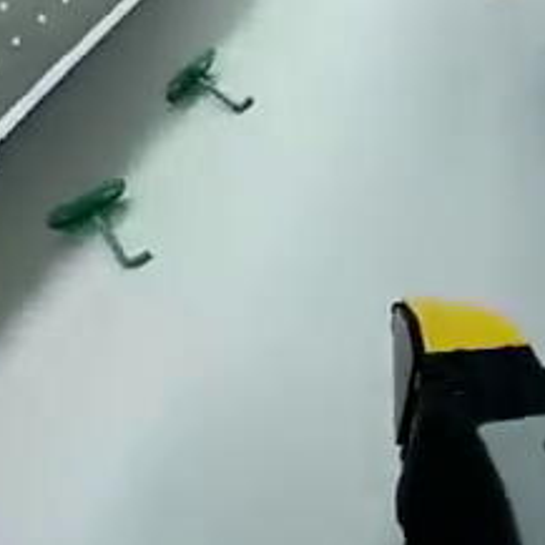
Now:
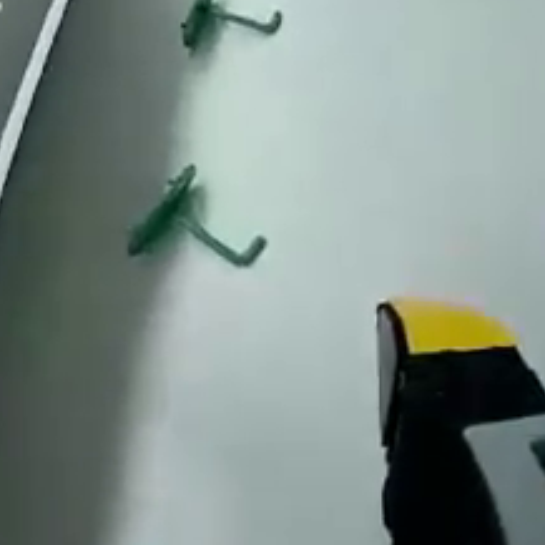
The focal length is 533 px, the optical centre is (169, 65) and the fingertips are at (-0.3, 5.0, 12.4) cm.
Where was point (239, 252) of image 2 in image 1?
[128, 257]
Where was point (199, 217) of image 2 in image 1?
[113, 223]
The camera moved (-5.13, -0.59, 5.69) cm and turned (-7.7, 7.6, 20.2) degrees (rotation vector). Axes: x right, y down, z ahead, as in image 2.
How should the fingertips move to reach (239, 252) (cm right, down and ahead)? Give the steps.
In image 1: (128, 257)
Lens distortion: small
Corrected for the turn = (128, 257) rotated by (7.7, -7.6, -20.2) degrees = (115, 197)
Disparity in x = 115 - 239 = -124 px
Pixels from centre = 115 - 169 = -54 px
Depth = (focal length * move right - pixels from centre * move ahead) / disparity = (533 * (-5.13) - (-54) * 5.69) / (-124) = (-2734.29 - (-307.26)) / (-124) = -2427.03 / (-124) = 19.6 cm
Right of the camera ~ 2.7 cm
Down from the camera ~ 7.2 cm
From the fingertips = (right, down, depth) - fingertips = (2.7, 7.2, 19.6) - (-0.3, 5.0, 12.4) = (3.0, 2.2, 7.2) cm
If I closed now, would that point be between the fingertips? no
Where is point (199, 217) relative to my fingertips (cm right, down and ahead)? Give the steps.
In image 1: (113, 223)
Lens distortion: small
Corrected for the turn = (113, 223) rotated by (7.7, -7.6, -20.2) degrees = (90, 172)
Disparity in x = 90 - 199 = -109 px
Pixels from centre = 90 - 169 = -79 px
Depth = (focal length * move right - pixels from centre * move ahead) / disparity = (533 * (-5.13) - (-79) * 5.69) / (-109) = (-2734.29 - (-449.51)) / (-109) = -2284.78 / (-109) = 21.0 cm
Right of the camera = (x - centre x) * depth / focal length = (199 - 169) * 21.0 / 533 = 1.2 cm
Down from the camera = (y - centre y) * depth / focal length = (217 - 65) * 21.0 / 533 = 6.0 cm
From the fingertips = (right, down, depth) - fingertips = (1.2, 6.0, 21.0) - (-0.3, 5.0, 12.4) = (1.5, 1.0, 8.6) cm
If I closed now, would that point be between the fingertips? no
